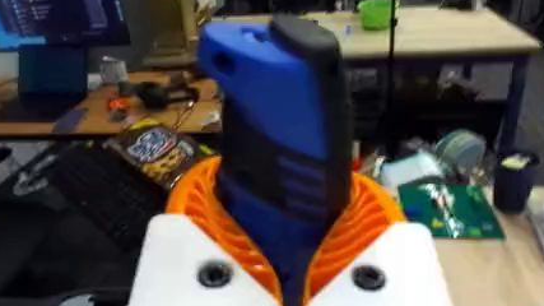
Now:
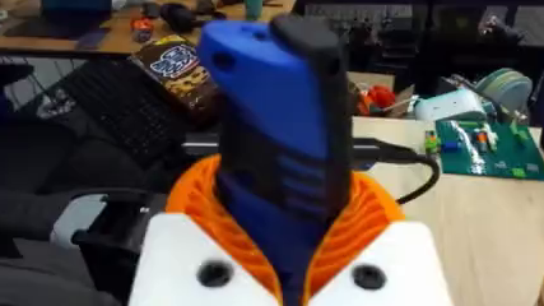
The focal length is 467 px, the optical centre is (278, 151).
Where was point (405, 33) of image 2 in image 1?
[372, 92]
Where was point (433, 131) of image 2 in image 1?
[396, 197]
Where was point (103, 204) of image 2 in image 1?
[91, 304]
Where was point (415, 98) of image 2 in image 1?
[380, 163]
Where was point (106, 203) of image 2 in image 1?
[93, 303]
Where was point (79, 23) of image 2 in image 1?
[56, 106]
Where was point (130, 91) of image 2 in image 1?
[109, 175]
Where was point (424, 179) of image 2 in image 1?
hidden
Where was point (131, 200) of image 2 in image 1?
[117, 300]
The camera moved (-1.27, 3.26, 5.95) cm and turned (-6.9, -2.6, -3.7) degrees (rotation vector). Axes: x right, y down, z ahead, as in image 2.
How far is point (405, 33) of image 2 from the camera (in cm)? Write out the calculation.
In image 1: (372, 92)
Lens distortion: small
Without the rotation = (372, 92) rotated by (6.9, 2.6, 3.7) degrees = (402, 40)
Shift in y = 40 - 33 = 7 px, too small to triangulate
Depth: about 281.6 cm
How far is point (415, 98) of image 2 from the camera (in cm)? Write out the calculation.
In image 1: (380, 163)
Lens distortion: small
Without the rotation = (380, 163) rotated by (6.9, 2.6, 3.7) degrees = (404, 114)
Shift in y = 114 - 98 = 16 px
Pixels from centre = 114 - 151 = -37 px
Depth = (focal length * move down - pixels from centre * move ahead) / shift = (467 * 3.26 - (-37) * 5.95) / 16 = (1522.42 - (-220.15)) / 16 = 1742.57 / 16 = 108.9 cm
